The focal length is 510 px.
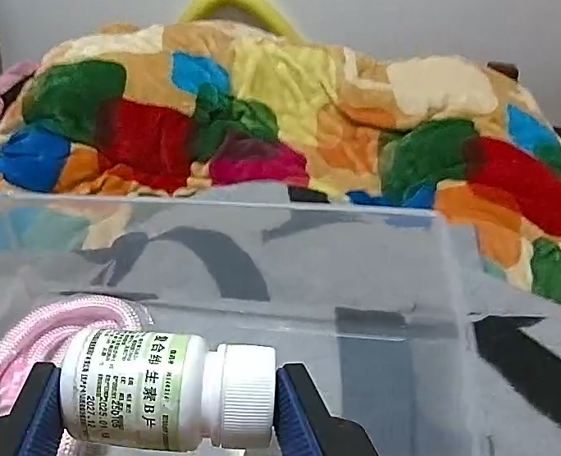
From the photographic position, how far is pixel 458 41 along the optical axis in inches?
62.31

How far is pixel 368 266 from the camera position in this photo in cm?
26.6

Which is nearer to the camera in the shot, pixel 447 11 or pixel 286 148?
pixel 286 148

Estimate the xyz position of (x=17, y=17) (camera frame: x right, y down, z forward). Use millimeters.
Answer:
(-922, -798, 1566)

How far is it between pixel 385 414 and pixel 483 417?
0.05m

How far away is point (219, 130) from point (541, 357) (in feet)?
1.88

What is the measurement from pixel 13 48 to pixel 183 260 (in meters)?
1.80

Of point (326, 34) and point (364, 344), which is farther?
point (326, 34)

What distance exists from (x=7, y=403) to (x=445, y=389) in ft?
0.71

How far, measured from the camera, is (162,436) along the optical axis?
0.344 feet

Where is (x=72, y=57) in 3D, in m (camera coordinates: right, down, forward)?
(-0.316, -0.276, 0.719)

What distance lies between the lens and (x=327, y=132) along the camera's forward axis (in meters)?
0.77

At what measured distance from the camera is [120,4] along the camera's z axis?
1561 millimetres

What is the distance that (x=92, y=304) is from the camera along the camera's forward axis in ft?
0.84

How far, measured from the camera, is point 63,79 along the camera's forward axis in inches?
26.37

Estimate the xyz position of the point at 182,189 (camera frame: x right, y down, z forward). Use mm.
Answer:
(-135, -53, 694)

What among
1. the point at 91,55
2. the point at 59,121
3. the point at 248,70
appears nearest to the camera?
the point at 59,121

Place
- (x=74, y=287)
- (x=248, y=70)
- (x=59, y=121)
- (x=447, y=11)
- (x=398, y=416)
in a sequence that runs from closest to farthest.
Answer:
(x=398, y=416) < (x=74, y=287) < (x=59, y=121) < (x=248, y=70) < (x=447, y=11)

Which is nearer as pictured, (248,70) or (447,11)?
(248,70)

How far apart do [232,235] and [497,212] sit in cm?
39.2

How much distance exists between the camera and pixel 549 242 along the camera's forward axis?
1.752ft

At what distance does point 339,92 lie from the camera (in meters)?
0.78

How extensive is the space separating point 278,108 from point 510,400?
2.062 ft
